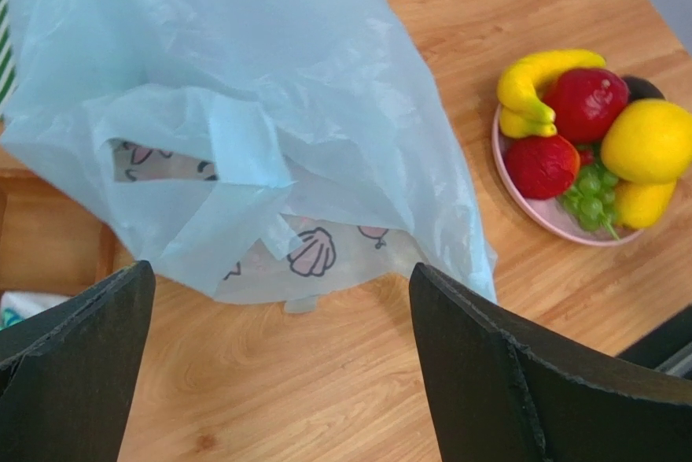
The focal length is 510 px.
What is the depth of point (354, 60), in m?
0.38
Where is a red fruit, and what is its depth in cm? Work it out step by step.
Pixel: (540, 157)
Opposite edges: (536, 136), (551, 197)
Apparent size = √((551 − 536)² + (197 − 136)²) = 63 px
Real size ≈ 6.0 cm
Depth = focal length × real size / apparent size = 510 × 6.0 / 63 = 48.6 cm
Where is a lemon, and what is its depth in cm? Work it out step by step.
Pixel: (656, 138)
Opposite edges: (616, 117), (687, 168)
Apparent size = √((687 − 616)² + (168 − 117)²) = 87 px
Real size ≈ 7.3 cm
Depth = focal length × real size / apparent size = 510 × 7.3 / 87 = 42.8 cm
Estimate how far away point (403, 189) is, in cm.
38.4
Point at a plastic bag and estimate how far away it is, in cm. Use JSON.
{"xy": [222, 108], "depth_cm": 30.7}
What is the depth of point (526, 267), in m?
0.51
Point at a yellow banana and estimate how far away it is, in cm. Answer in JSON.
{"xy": [544, 64], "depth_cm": 51.2}
